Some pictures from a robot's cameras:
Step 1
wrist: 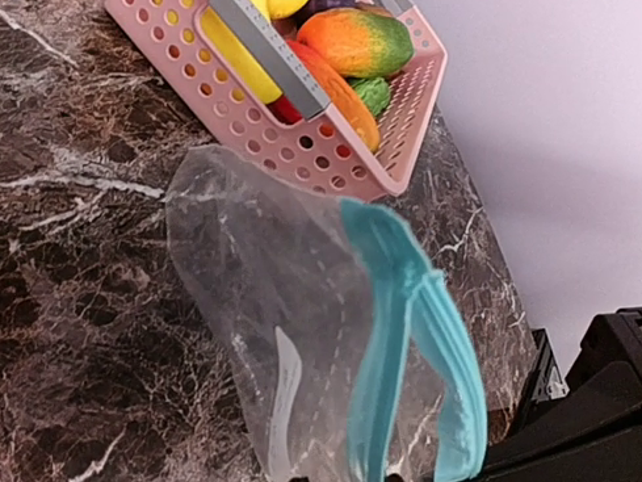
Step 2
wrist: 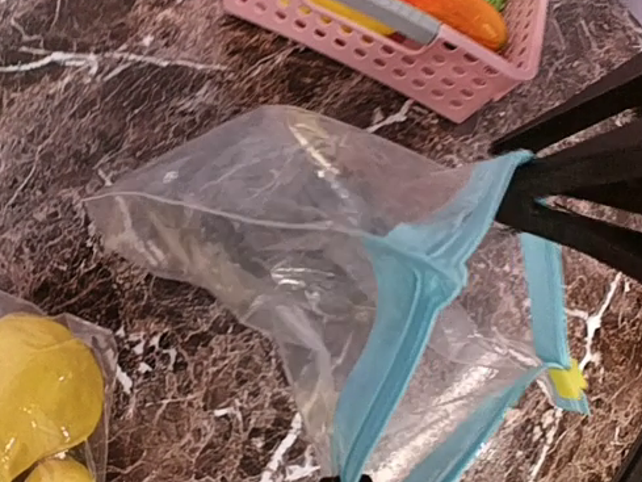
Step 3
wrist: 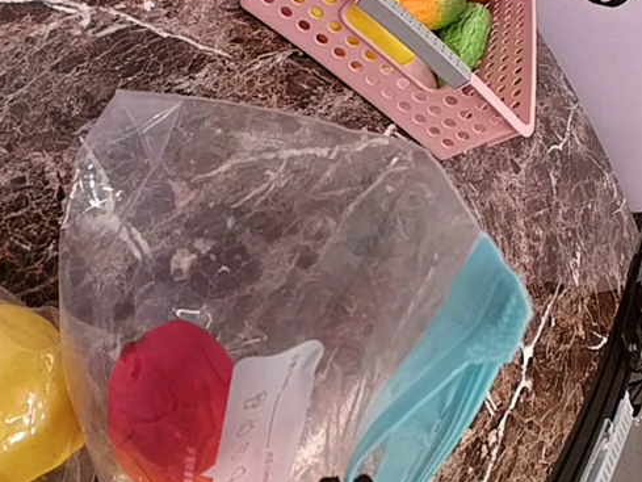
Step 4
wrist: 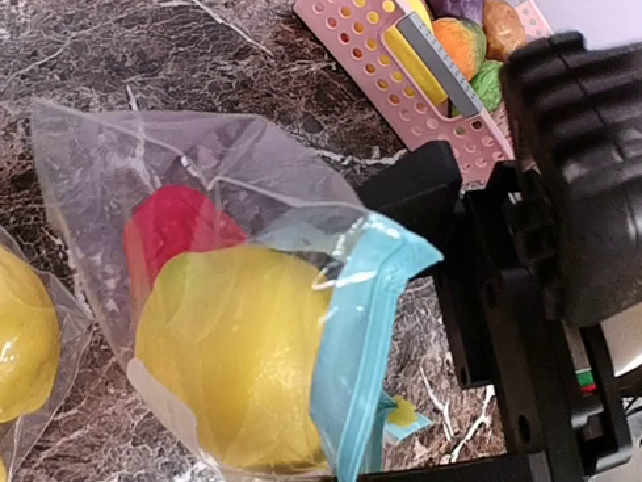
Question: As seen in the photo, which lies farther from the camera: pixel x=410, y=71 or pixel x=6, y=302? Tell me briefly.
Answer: pixel x=410, y=71

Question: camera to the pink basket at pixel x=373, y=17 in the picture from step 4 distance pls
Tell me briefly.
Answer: The camera is 274mm from the pink basket at pixel x=373, y=17 in the picture from step 4.

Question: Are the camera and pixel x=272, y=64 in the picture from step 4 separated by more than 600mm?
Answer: no

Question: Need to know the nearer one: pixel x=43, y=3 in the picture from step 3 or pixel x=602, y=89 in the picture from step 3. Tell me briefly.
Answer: Pixel x=43, y=3 in the picture from step 3.

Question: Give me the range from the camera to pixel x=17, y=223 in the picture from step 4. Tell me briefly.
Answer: It's about 176mm away.

